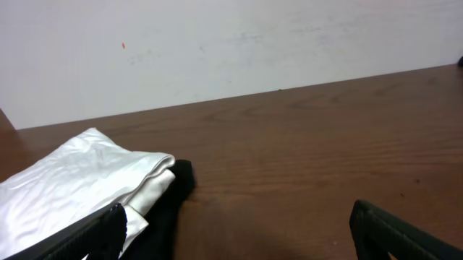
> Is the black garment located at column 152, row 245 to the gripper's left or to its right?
left
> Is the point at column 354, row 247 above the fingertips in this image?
no
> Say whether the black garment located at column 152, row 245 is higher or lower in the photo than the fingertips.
lower
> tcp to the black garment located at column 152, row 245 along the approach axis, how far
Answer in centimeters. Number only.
8.7
